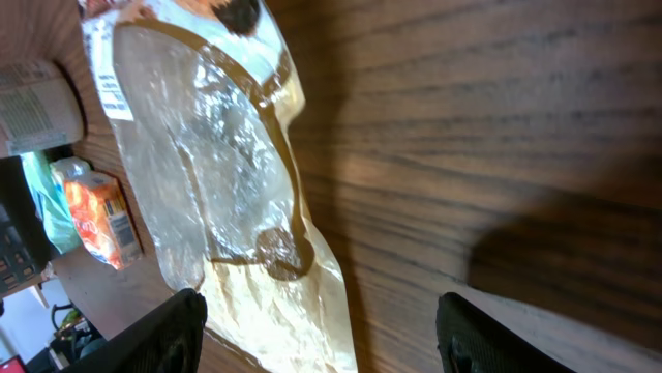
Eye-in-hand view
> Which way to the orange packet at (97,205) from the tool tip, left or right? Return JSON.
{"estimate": "left"}
